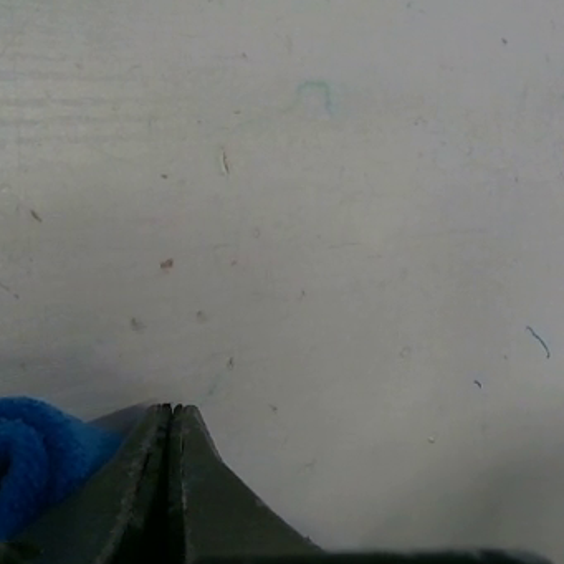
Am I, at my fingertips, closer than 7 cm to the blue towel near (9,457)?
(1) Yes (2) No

1

